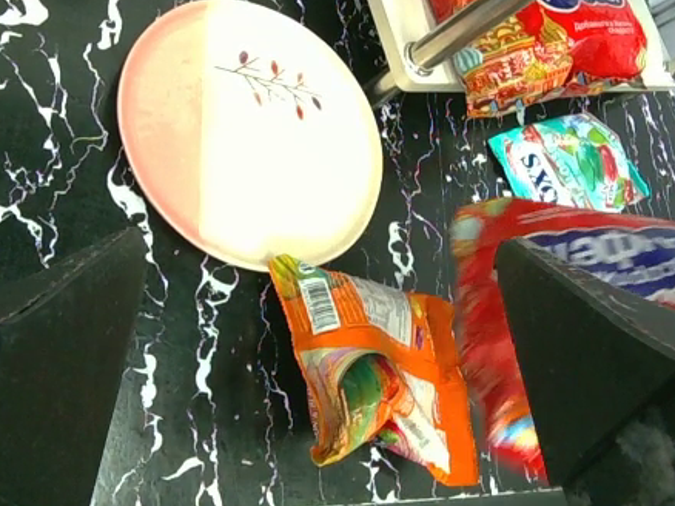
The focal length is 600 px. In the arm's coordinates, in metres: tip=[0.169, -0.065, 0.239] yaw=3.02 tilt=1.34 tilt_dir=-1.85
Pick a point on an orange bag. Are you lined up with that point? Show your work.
Orange bag: pixel (378, 366)
Spot straight below the gripper: (91, 352)
Error right in the picture: about 0.147 m
Error up in the picture: about -0.002 m
Picture right, in the arm's axes = (cos(yaw), sin(yaw)) = (cos(3.02), sin(3.02)) = (-0.993, 0.121)
Picture up, in the arm's axes = (-sin(yaw), cos(yaw)) = (-0.121, -0.993)
Move = error right * picture right + error up * picture up = 0.147 * (-0.993, 0.121) + (-0.002) * (-0.121, -0.993) = (-0.146, 0.020) m
New position = tip + move = (0.169, -0.065) + (-0.146, 0.020) = (0.023, -0.045) m
Length of the move = sqrt((-0.146)^2 + 0.020^2) = 0.147 m
Lined up (within 0.02 m)? 0.147 >= 0.02, so no
